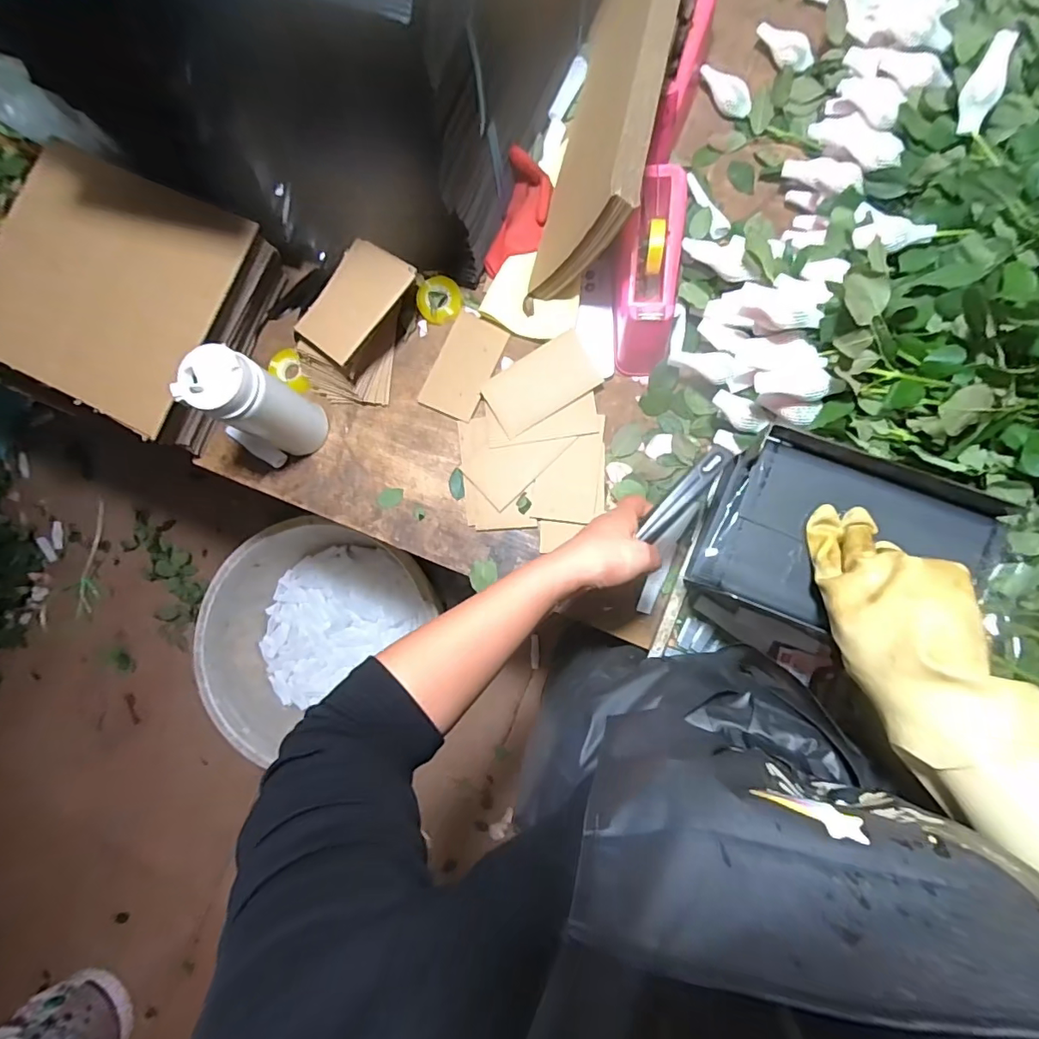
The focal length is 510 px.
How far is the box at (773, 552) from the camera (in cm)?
44.9
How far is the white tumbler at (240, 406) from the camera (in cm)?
57.8
